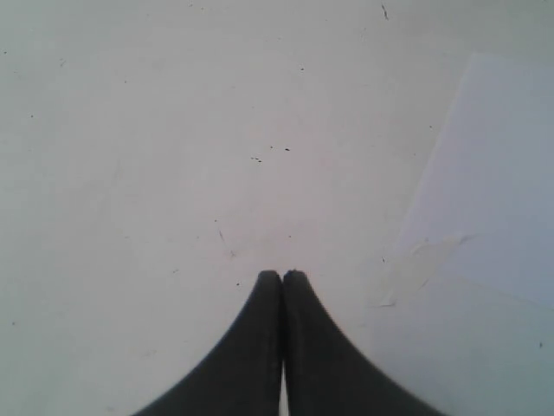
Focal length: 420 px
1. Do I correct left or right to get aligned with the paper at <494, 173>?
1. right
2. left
1
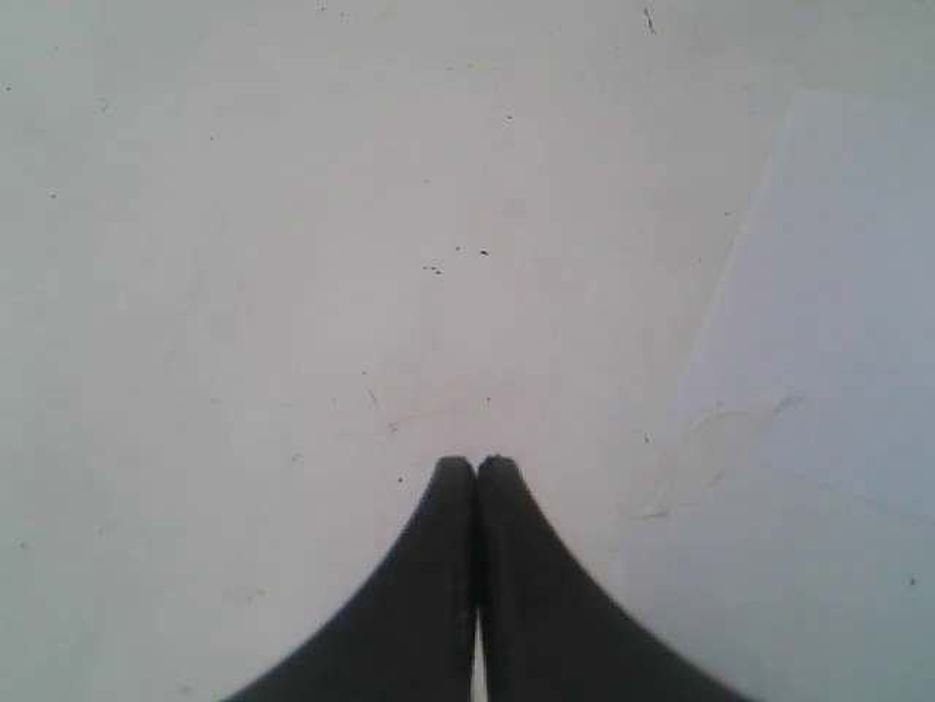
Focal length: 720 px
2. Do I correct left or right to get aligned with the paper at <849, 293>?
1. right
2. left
1
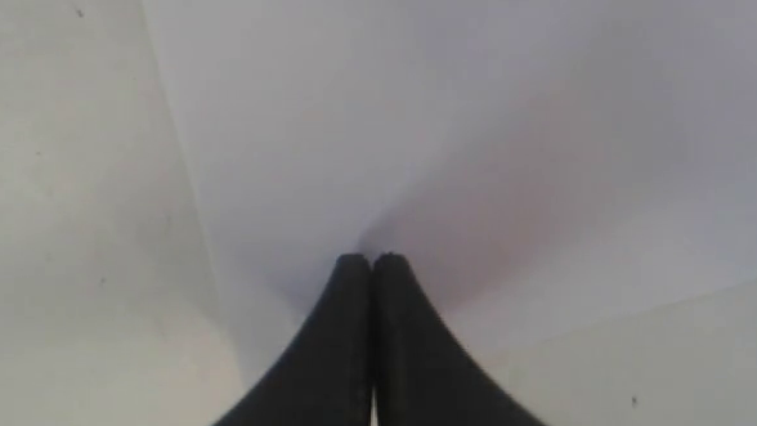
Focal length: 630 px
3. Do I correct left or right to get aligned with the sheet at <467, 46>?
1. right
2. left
1
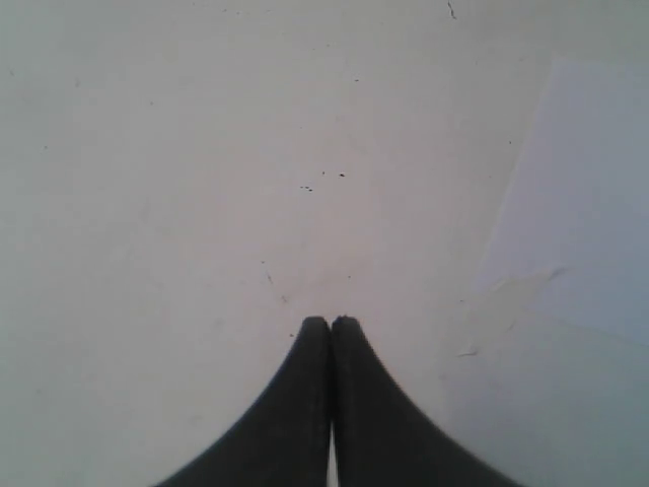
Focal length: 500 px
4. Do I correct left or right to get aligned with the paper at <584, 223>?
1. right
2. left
1
